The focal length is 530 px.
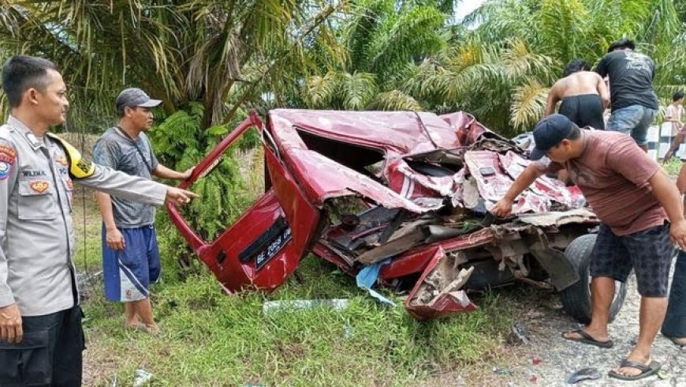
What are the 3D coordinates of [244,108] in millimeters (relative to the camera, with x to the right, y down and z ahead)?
(-1076, -922, 5809)

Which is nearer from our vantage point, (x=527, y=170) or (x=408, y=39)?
(x=527, y=170)

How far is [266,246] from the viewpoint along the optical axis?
3.66 meters

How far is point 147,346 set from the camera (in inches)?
137

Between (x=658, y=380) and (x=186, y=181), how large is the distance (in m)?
3.36

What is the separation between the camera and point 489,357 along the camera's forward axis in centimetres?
334

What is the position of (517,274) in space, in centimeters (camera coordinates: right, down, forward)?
(117, 54, 356)

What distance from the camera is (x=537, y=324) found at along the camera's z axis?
3857 millimetres

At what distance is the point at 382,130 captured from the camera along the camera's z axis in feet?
14.4

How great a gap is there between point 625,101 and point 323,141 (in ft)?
9.93

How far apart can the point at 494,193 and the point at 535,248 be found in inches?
17.3

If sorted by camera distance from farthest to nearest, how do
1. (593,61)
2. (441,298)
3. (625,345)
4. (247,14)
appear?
(593,61) → (247,14) → (625,345) → (441,298)

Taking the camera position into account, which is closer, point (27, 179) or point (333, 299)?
point (27, 179)

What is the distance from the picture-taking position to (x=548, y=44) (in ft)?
29.0

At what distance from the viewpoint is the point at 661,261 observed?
3.08 metres

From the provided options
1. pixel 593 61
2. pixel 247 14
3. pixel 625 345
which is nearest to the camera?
pixel 625 345

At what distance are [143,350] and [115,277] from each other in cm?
55

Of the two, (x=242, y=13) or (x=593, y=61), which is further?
(x=593, y=61)

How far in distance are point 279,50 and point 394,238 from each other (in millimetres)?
2573

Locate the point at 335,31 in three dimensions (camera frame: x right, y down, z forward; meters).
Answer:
(-0.07, -1.62, 5.33)

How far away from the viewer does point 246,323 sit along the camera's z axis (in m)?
3.53

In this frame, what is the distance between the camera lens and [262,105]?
5.84 metres

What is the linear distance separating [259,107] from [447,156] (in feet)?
8.03
